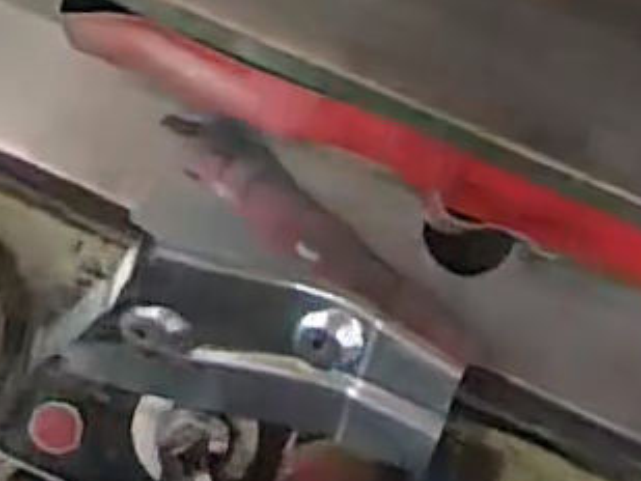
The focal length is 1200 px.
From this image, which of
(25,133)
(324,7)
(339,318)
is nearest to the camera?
(324,7)

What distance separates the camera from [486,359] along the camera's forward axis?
63.6cm

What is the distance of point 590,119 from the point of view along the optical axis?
0.542m

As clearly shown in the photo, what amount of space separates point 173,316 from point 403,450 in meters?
0.141

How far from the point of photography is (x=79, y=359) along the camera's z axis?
0.650 metres

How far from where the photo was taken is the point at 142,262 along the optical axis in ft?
1.961

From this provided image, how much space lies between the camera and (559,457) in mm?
654

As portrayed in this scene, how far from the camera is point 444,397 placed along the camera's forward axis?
0.612 m

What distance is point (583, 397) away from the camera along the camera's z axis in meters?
0.634

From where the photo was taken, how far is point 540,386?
2.085 ft

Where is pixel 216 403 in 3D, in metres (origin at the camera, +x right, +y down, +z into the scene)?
(-0.056, 0.089, 0.654)

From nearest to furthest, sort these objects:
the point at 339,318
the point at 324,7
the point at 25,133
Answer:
the point at 324,7 → the point at 339,318 → the point at 25,133

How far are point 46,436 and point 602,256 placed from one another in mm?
312

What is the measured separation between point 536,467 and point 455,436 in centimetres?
4.7

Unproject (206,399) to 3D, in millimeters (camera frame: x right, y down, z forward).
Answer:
(-62, 86, 653)

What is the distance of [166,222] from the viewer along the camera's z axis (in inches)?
23.45

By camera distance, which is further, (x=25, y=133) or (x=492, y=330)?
(x=25, y=133)

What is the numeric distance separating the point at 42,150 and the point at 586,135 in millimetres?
357

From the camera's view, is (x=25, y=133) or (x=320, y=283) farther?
(x=25, y=133)

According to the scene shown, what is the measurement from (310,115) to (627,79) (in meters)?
0.168

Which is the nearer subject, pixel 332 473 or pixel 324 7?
pixel 324 7

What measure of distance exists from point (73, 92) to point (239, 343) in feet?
0.729

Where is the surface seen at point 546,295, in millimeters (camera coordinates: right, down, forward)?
(119, 29, 635)
